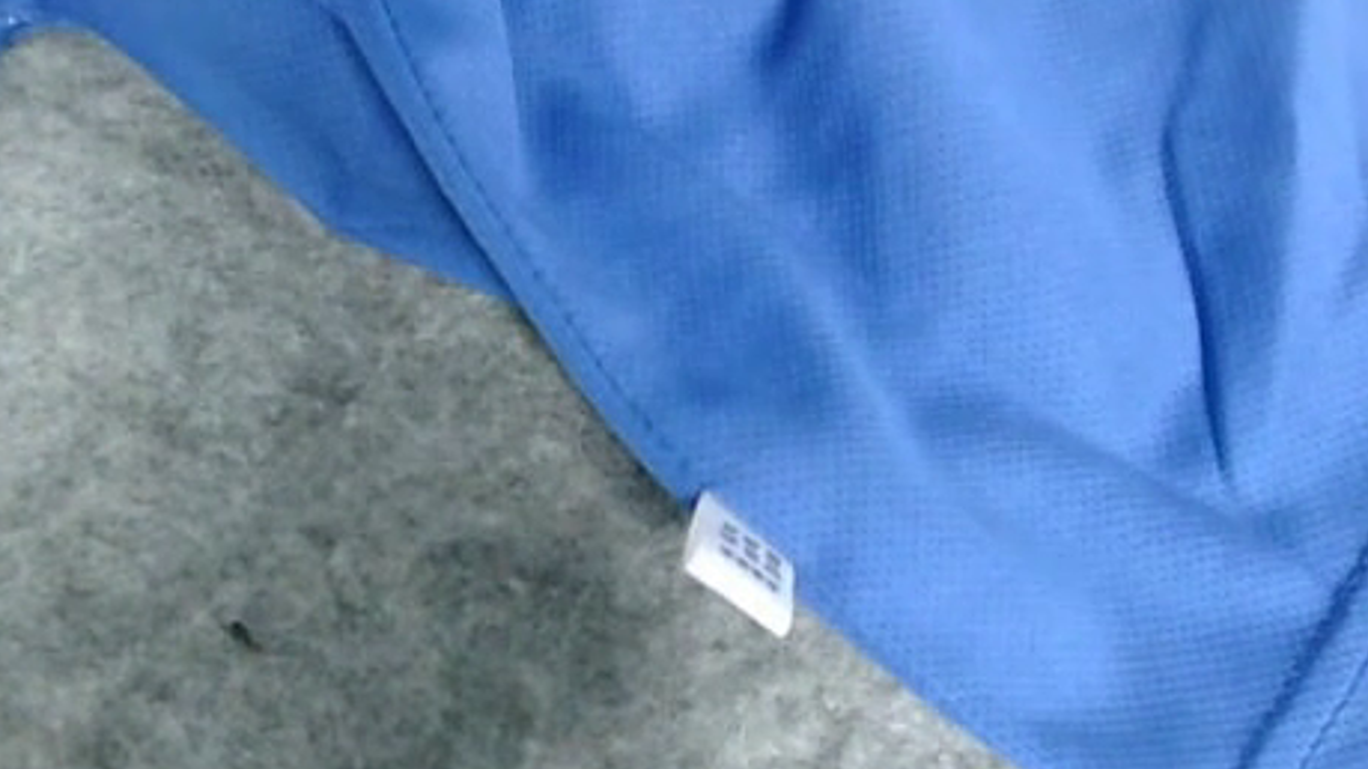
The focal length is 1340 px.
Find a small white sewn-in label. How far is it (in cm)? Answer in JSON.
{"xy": [743, 561], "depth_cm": 17.1}
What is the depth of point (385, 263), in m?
0.183
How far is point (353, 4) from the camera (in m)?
0.175
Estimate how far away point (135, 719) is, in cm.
16.4
